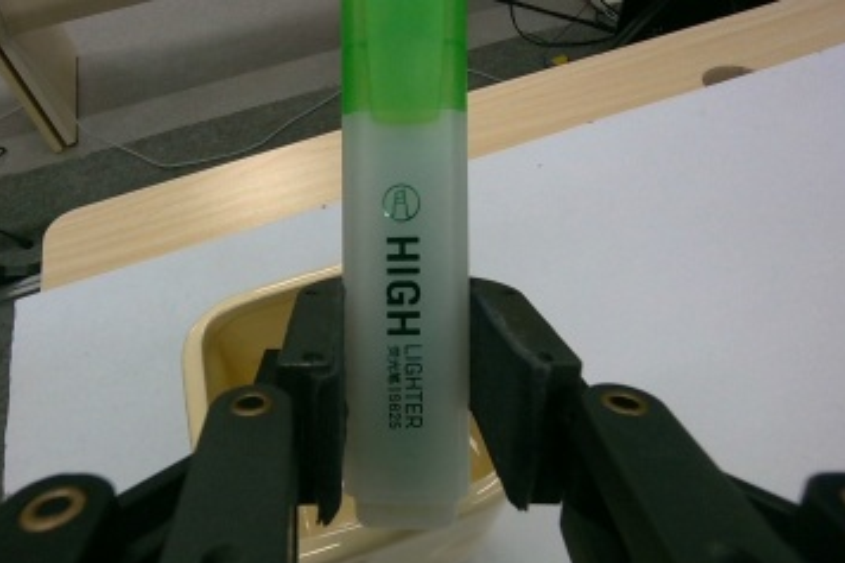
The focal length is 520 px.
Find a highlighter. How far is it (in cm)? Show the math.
Pixel: (402, 34)
Edges: (345, 265), (466, 264)
Apparent span = √((466 − 345)² + (265 − 264)²) = 121 px
Actual span ≈ 2.2 cm
Depth = focal length × actual span / apparent span = 520 × 2.2 / 121 = 9.5 cm
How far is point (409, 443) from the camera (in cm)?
9.3
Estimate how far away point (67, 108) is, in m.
1.548
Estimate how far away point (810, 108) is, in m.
0.356
